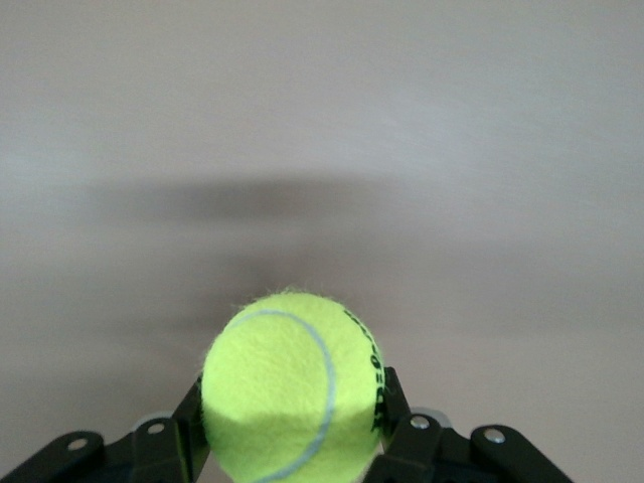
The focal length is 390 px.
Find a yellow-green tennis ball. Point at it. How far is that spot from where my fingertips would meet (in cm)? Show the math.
Where the fingertips would meet: at (298, 384), depth ≈ 16.4 cm
Yellow-green tennis ball: at (294, 377), depth ≈ 11.9 cm
Forward = object depth - fingertip depth = 11.9 - 16.4 = -4.5 cm
Right of the fingertips ≈ 0.2 cm
Down from the fingertips ≈ -1.8 cm
Total distance = √(forward² + right² + down²) = √((-4.5)² + 0.2² + (-1.8)²) = 4.9 cm
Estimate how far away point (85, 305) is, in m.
0.292
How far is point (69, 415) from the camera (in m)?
0.311
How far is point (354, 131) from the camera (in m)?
0.261
